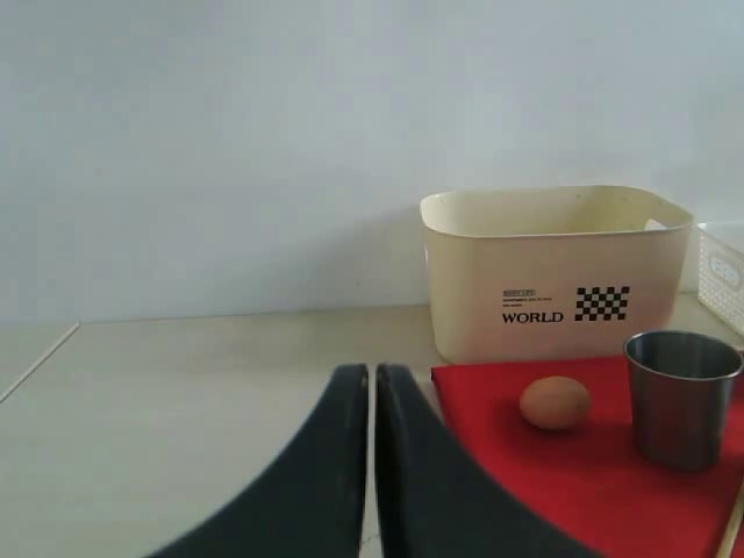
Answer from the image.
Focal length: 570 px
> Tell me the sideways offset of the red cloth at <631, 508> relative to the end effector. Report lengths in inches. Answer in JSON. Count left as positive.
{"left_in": -7}
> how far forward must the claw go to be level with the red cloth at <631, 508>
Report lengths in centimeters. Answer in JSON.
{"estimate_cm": 19}
